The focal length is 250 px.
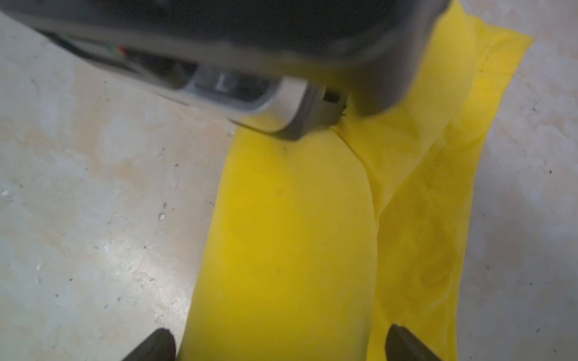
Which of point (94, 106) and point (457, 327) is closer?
point (94, 106)

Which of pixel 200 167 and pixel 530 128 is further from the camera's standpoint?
pixel 530 128

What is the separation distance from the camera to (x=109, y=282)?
0.144 metres

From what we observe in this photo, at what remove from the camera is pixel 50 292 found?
0.458 ft

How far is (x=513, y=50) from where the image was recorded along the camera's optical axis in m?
0.191

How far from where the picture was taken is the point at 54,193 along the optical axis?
0.143 m

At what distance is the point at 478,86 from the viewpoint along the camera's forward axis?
0.186 meters

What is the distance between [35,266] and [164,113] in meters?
0.113

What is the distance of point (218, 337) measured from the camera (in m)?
0.080

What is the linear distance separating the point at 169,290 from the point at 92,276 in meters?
0.046

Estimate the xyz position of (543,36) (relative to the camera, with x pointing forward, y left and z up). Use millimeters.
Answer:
(197, -195, 103)

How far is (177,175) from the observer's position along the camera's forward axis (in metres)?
0.153

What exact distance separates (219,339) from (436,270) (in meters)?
0.156

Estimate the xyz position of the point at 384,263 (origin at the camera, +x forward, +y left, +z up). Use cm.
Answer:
(16.9, -6.5, -5.3)

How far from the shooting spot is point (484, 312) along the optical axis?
0.582 ft

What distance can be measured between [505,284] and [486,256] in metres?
0.025

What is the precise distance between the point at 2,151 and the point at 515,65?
348mm

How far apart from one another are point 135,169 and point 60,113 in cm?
5.4

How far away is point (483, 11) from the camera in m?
0.191

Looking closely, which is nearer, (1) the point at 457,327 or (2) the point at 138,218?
(2) the point at 138,218

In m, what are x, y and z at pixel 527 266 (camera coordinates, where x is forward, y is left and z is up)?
(0.184, -0.176, -0.059)
